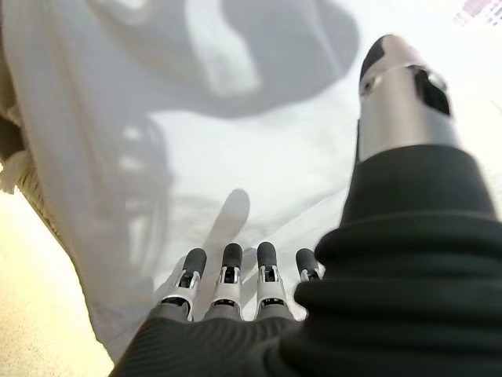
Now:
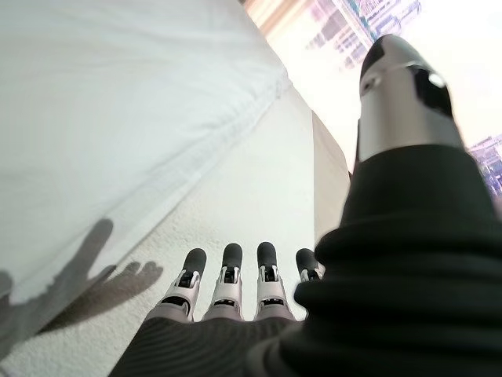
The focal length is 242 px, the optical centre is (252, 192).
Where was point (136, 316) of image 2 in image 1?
hidden
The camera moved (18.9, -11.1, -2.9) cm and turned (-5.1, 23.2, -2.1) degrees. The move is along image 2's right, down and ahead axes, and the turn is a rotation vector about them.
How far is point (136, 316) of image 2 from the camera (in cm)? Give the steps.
In image 1: hidden, so can't triangulate
Depth by eye ≈ 24.3 cm
